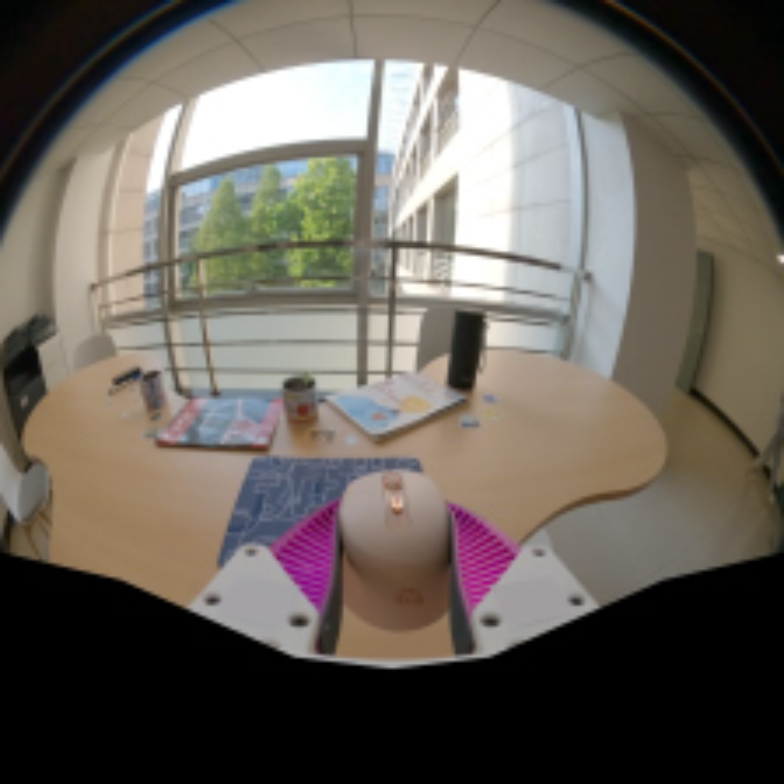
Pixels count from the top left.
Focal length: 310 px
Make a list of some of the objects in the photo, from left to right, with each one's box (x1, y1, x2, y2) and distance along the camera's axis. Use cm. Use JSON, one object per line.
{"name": "red and blue magazine", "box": [158, 399, 284, 452], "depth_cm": 59.8}
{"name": "dark blue mouse pad", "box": [217, 455, 420, 567], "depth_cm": 43.9}
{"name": "small potted plant", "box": [284, 371, 318, 424], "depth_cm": 59.6}
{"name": "white chair", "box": [416, 304, 455, 371], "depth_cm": 151.4}
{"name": "black cylindrical speaker", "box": [448, 312, 486, 388], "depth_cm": 75.6}

